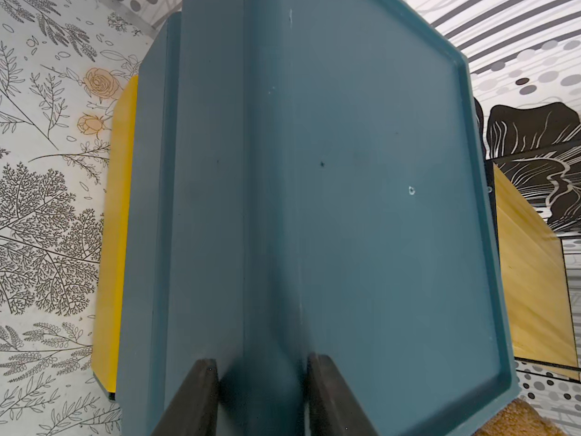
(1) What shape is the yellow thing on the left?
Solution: A long, narrow strip
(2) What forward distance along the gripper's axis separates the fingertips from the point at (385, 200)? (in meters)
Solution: Roughly 0.068 m.
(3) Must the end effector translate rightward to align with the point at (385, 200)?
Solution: Yep.
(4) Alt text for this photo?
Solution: Dark gripper fingers at the edge of a blue-grey surface, with black-and-white patterned areas around it.
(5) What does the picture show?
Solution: A close view of a large blue-grey object with a raised rim, a yellow item beside it, a wood-coloured panel on the right and leafy line drawings on the left.
